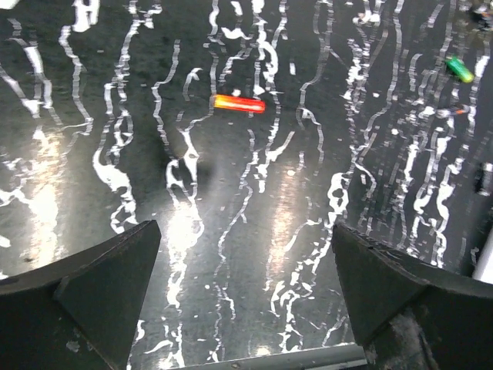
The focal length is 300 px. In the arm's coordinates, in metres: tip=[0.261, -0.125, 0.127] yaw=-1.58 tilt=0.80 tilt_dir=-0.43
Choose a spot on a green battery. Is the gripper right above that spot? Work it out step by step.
Green battery: at (454, 63)
Where the gripper would land: (191, 190)
Gap right in the picture: about 0.299 m
Gap up in the picture: about 0.133 m
Picture right, in the arm's axes = (cos(yaw), sin(yaw)) = (cos(-1.58), sin(-1.58)) = (-0.009, -1.000)
Picture up, in the arm's axes = (-sin(yaw), cos(yaw)) = (1.000, -0.009)
Move = gap right * picture right + gap up * picture up = 0.299 * (-0.009, -1.000) + 0.133 * (1.000, -0.009) = (0.130, -0.300) m
New position = tip + move = (0.261, -0.125) + (0.130, -0.300) = (0.391, -0.425) m
Length of the move = sqrt(0.130^2 + (-0.300)^2) = 0.327 m
Lined up (within 0.02 m)? 0.327 >= 0.02, so no
